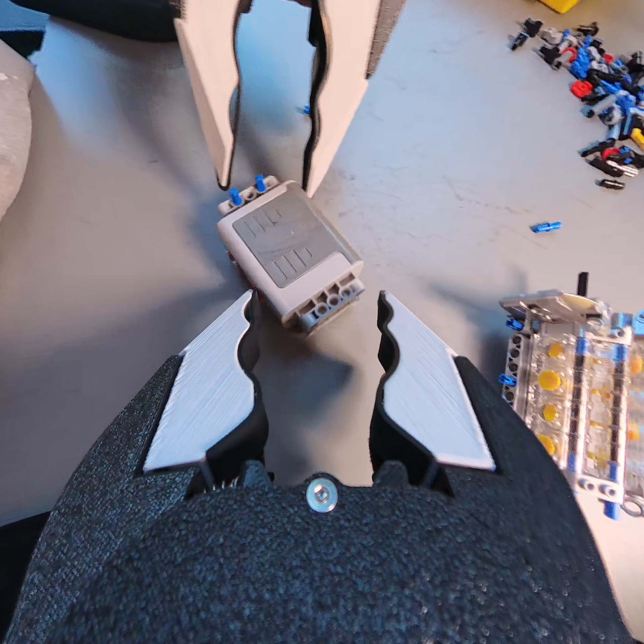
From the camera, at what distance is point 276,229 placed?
0.145m

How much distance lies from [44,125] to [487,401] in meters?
0.315

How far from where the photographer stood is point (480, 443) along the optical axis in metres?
0.065

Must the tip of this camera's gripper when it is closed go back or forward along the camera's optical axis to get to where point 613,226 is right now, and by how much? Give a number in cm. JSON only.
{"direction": "forward", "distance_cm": 4.3}

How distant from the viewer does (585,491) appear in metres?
0.123

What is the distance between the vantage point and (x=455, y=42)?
23.4 centimetres

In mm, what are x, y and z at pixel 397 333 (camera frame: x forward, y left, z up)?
(103, -29, -4)

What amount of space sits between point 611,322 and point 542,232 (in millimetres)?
83

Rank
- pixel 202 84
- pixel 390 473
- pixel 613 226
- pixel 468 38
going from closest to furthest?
pixel 390 473
pixel 202 84
pixel 613 226
pixel 468 38

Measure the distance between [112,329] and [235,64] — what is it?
0.151 meters

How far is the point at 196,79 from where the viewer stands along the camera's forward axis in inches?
4.69

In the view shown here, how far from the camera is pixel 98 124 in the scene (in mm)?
194

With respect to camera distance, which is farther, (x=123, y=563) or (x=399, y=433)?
(x=399, y=433)

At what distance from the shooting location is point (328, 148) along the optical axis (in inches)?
5.85

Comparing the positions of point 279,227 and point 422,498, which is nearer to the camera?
point 422,498

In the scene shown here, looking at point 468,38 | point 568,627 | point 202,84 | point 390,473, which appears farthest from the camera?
point 468,38

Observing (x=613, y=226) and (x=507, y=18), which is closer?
(x=613, y=226)

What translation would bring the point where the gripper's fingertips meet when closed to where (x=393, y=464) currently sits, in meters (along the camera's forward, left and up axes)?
(-0.092, -0.016, -0.046)

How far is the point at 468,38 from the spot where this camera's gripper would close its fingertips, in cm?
27.9

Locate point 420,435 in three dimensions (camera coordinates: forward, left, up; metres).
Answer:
(0.067, -0.024, -0.028)

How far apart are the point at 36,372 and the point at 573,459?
28.2cm

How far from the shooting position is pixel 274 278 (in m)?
0.138

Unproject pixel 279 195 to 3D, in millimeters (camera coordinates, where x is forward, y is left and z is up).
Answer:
(152, 24, 71)

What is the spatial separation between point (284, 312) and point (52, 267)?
154 mm

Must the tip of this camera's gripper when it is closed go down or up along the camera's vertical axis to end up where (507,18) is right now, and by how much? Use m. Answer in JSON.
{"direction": "up", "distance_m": 0.261}

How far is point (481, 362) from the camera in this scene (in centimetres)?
16.6

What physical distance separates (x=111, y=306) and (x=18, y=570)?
0.407ft
